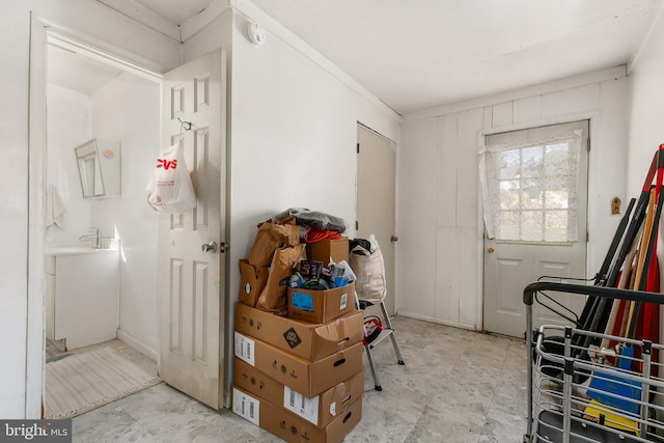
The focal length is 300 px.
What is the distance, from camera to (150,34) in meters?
2.01

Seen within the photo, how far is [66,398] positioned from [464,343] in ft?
10.6

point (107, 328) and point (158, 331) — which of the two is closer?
point (158, 331)

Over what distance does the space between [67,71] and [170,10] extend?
1627 millimetres

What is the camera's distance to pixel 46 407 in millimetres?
1897

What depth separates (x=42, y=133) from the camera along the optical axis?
1538 millimetres

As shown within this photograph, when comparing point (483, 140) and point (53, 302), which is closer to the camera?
point (53, 302)

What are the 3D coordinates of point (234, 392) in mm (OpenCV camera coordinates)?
(-601, 1061, 1850)

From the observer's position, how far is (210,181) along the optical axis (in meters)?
1.88

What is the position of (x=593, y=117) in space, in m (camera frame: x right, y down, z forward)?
(2.39, -0.95, 2.73)

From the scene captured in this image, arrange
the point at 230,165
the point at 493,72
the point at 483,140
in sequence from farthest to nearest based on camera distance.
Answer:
the point at 483,140 > the point at 493,72 > the point at 230,165

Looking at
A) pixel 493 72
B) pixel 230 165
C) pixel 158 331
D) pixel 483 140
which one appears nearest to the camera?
pixel 230 165

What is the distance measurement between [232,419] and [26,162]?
5.85 ft

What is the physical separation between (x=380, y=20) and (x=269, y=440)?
271 centimetres

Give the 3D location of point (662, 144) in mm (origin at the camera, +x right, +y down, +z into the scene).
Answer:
(1919, -446, 1733)

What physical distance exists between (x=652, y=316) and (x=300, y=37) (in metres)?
2.92

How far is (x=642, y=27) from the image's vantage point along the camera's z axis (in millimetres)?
2098

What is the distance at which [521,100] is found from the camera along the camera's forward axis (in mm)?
3094

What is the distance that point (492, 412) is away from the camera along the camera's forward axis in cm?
190

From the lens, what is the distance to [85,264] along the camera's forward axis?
2781 millimetres

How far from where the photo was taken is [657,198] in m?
1.76

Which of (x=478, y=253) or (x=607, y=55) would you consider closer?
(x=607, y=55)

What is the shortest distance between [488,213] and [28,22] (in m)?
3.77
